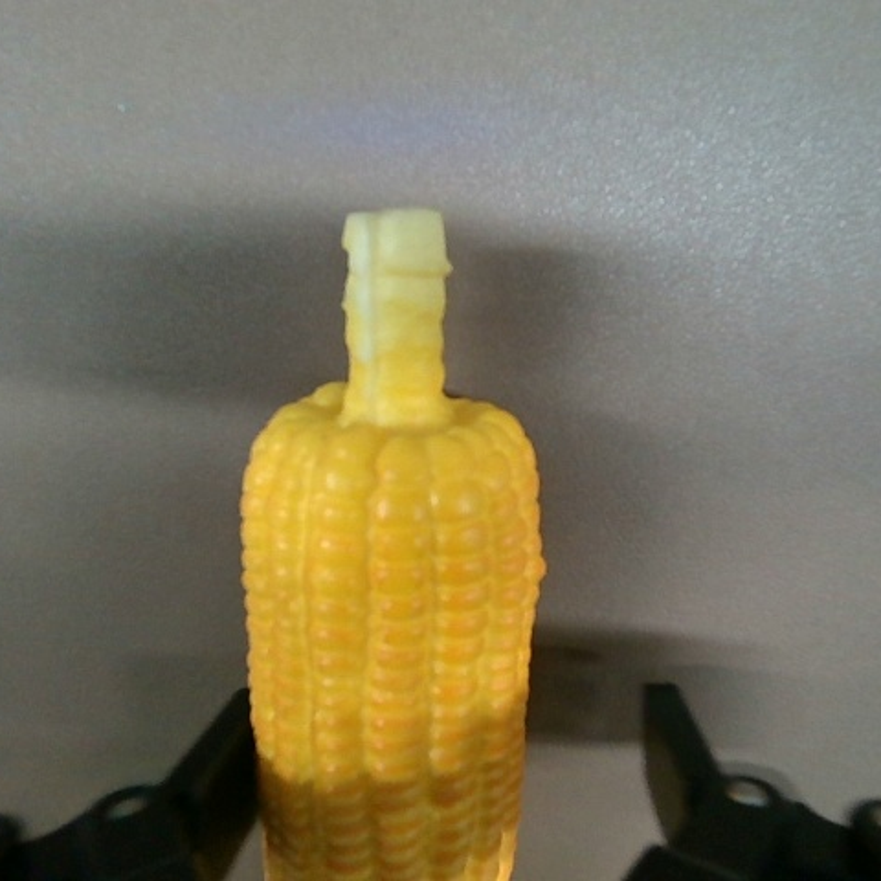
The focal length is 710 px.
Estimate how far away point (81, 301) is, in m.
0.137
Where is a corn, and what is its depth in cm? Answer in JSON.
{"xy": [390, 590], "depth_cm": 10.1}
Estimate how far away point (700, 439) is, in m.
0.142
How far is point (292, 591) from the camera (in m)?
0.104
